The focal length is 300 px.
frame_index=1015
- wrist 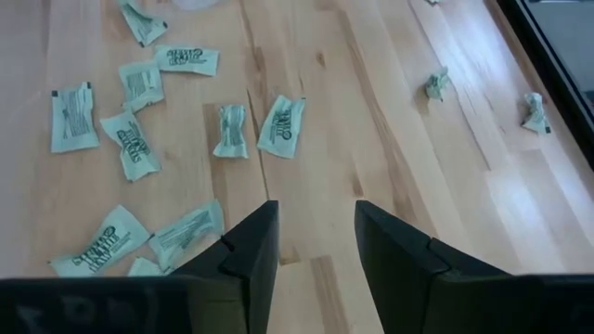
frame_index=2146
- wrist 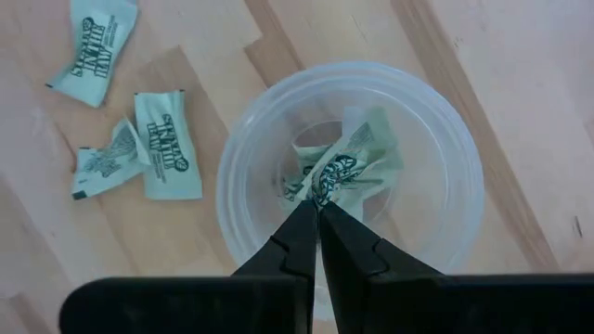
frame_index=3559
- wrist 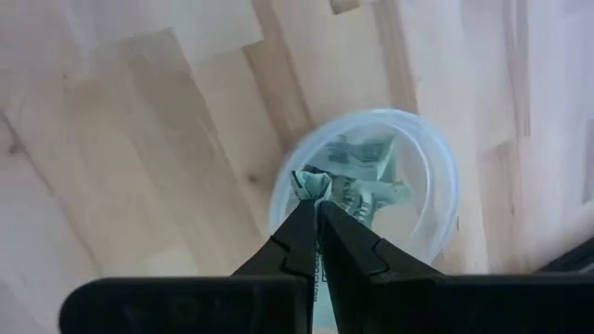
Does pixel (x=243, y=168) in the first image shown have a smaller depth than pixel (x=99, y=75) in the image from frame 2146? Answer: No.
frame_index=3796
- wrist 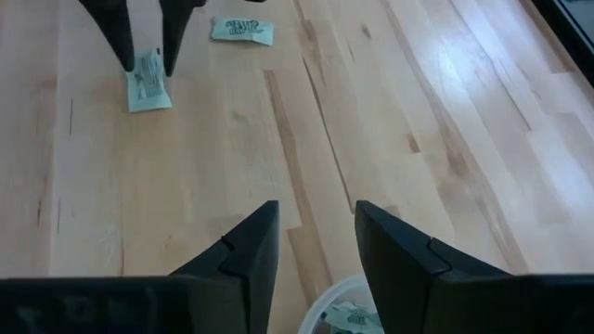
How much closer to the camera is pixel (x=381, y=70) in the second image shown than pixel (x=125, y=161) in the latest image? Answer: 0.116 m.
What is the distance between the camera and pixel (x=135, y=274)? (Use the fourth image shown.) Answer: 0.207 m.
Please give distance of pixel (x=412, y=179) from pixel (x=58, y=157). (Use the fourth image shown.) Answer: 0.293 m.
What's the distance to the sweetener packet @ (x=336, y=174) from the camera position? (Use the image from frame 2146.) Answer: 0.134 m.
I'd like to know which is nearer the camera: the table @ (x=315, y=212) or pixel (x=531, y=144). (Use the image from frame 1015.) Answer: The table @ (x=315, y=212).
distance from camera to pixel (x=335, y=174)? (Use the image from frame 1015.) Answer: 0.278 m.
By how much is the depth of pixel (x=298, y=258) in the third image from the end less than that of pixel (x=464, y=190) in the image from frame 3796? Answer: 0.215 m.
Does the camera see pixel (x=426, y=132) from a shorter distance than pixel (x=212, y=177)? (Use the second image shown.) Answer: Yes.
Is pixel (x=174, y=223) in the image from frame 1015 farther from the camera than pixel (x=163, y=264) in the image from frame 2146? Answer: Yes.
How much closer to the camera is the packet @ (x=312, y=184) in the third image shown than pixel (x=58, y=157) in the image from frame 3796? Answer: 0.117 m.
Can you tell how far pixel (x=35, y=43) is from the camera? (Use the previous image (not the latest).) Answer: 0.138 m.
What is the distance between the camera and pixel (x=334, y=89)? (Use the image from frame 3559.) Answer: 0.185 m.
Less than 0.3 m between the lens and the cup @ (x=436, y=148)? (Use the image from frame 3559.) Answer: Yes.
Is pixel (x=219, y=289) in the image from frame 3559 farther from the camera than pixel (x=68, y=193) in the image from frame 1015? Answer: No.
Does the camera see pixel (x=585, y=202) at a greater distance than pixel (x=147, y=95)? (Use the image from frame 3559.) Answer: Yes.
